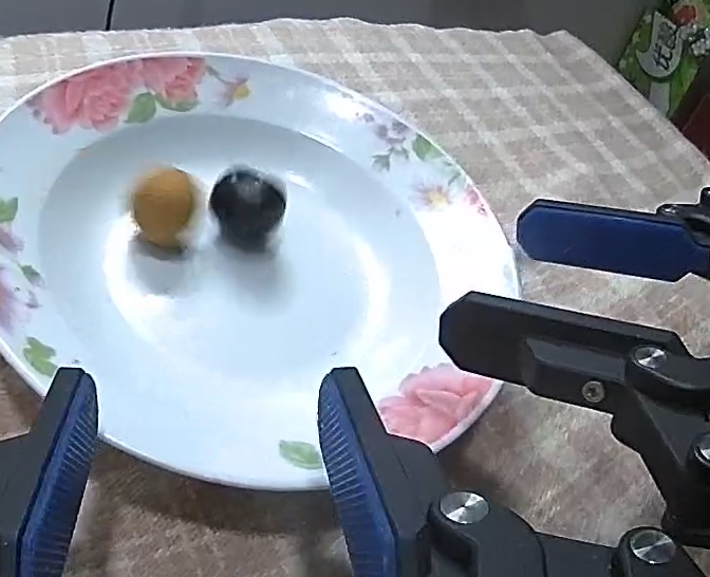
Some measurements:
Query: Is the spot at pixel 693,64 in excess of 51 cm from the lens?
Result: yes
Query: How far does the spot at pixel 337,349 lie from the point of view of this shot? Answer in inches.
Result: approx. 8.2 in
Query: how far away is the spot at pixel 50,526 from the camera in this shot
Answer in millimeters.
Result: approx. 81 mm
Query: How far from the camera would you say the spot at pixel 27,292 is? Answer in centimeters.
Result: approx. 15.8 cm
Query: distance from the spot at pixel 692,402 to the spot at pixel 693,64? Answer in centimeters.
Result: approx. 82.6 cm
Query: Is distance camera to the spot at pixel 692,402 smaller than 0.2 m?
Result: yes
